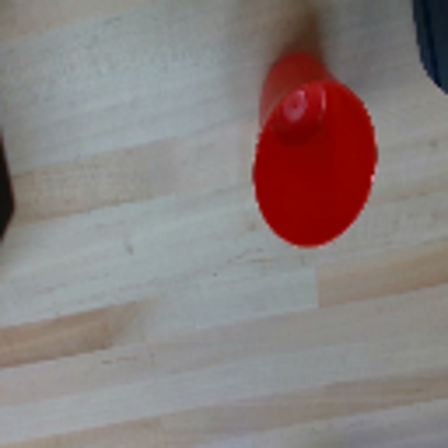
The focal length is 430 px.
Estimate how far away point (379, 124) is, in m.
0.345
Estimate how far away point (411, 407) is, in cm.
44.0
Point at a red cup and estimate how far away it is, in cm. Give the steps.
Pixel: (316, 169)
Edges: (257, 150), (376, 150)
Apparent size = 376 - 257 = 119 px
True size ≈ 8.5 cm
Depth = focal length * true size / apparent size = 430 * 8.5 / 119 = 30.7 cm
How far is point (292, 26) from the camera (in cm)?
31.9
